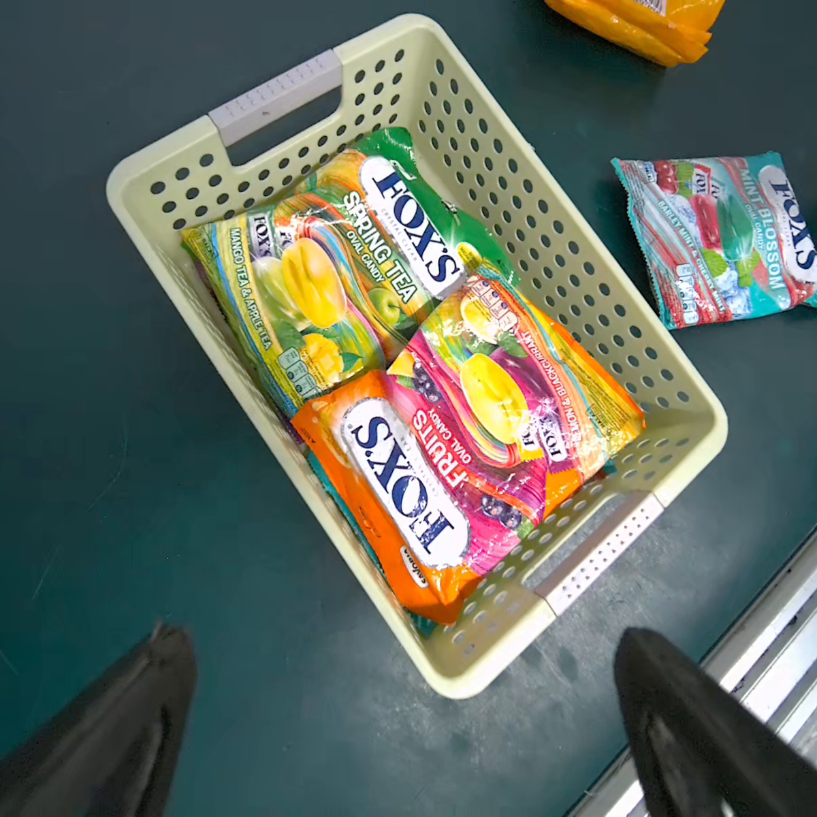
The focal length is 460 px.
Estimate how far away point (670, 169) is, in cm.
35.3
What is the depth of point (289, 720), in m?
0.265
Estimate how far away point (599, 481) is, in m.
0.283
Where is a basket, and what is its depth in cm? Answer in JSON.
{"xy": [406, 80], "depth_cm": 29.4}
